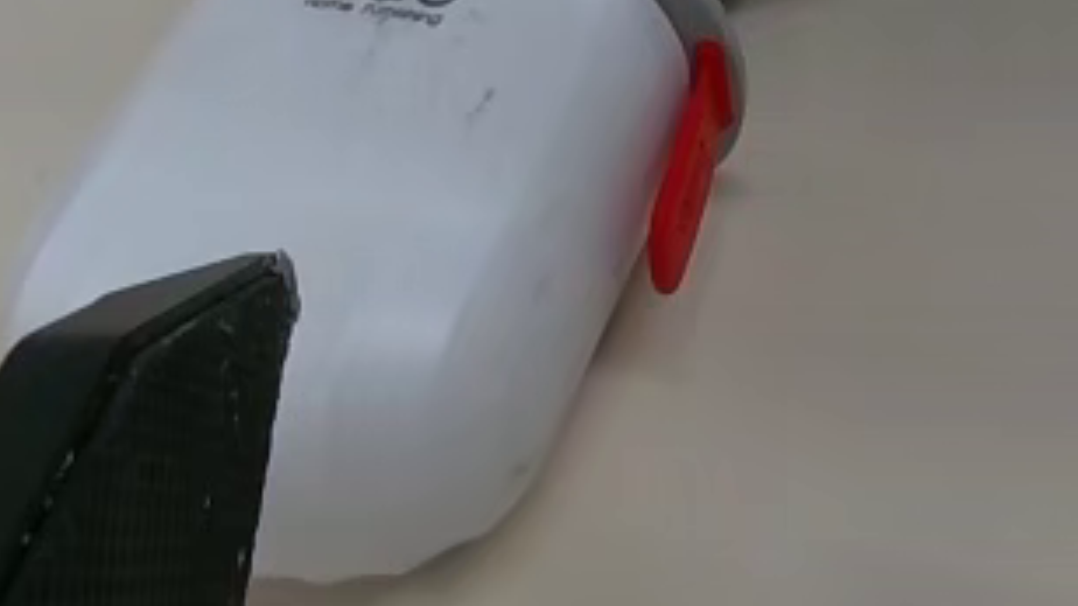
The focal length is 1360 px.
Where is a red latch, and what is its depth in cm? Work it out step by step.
Position in the image: (701, 138)
Opposite edges: (654, 287), (724, 48)
Apparent size = sqrt((724 - 654)^2 + (287 - 48)^2) = 249 px
Actual size ≈ 3.4 cm
Distance = focal length * actual size / apparent size = 1360 * 3.4 / 249 = 18.6 cm
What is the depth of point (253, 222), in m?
0.153
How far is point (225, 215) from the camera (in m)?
0.154
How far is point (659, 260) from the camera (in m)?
0.171
